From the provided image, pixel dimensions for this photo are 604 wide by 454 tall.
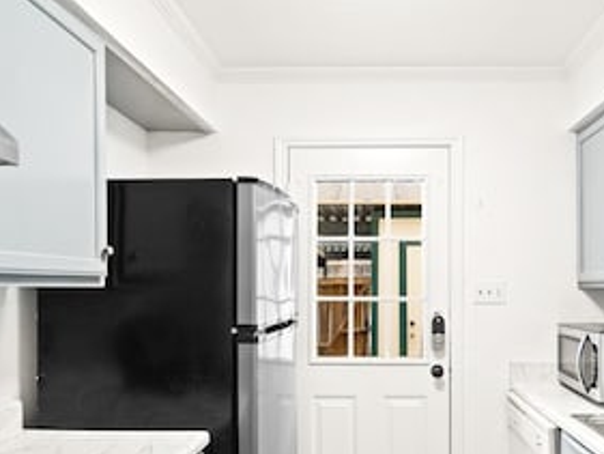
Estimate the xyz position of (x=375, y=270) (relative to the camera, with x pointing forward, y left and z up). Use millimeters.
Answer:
(3073, -376, -221)

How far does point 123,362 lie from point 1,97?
2.88 ft

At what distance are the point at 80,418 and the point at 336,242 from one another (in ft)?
4.92

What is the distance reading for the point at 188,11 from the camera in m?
2.57

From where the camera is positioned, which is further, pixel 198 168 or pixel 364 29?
pixel 198 168

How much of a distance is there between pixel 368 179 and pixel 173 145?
983 millimetres

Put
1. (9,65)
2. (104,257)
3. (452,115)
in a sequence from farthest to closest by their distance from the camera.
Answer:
(452,115)
(104,257)
(9,65)

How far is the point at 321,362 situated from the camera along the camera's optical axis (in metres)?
3.04

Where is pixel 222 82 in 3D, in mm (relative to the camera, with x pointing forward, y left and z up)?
(3219, 373, 700)

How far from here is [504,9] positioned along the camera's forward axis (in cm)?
242

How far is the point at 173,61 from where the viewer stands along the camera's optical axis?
257 cm

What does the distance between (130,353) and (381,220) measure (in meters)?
1.51

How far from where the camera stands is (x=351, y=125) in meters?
3.13

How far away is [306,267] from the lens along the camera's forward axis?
10.2ft

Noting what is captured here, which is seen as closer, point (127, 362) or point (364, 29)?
point (127, 362)

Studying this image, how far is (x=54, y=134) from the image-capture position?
1654mm

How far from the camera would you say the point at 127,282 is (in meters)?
2.00

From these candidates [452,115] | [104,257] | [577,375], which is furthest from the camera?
[452,115]

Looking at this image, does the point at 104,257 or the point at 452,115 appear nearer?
the point at 104,257

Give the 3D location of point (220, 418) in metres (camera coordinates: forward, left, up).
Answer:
(1.92, 0.25, -0.60)

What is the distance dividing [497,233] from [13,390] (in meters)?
2.14

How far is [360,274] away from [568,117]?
1.28 m

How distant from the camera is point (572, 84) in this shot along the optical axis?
2.94m
